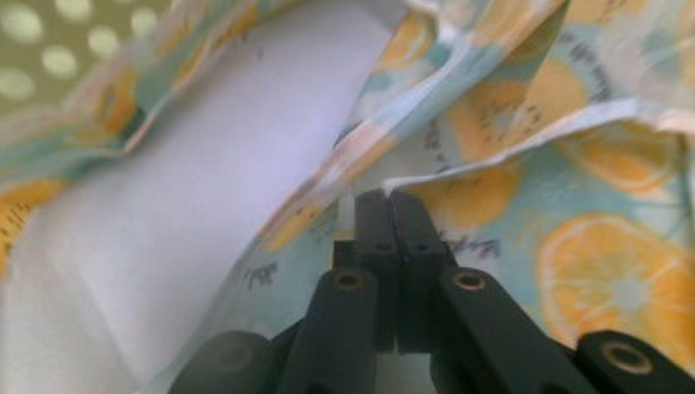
So which is further, the spot at column 55, row 192 or the spot at column 338, row 256?
A) the spot at column 338, row 256
B) the spot at column 55, row 192
B) the spot at column 55, row 192
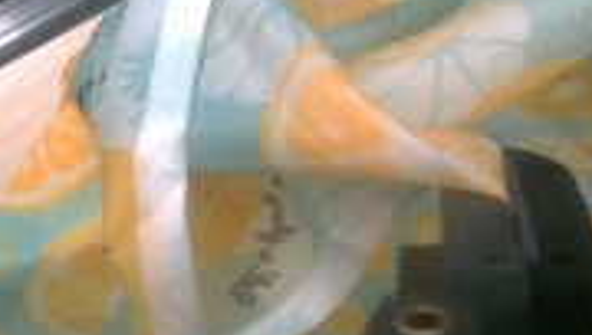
So which is further, the spot at column 465, row 185 or the spot at column 573, row 333?
A) the spot at column 573, row 333
B) the spot at column 465, row 185
B) the spot at column 465, row 185
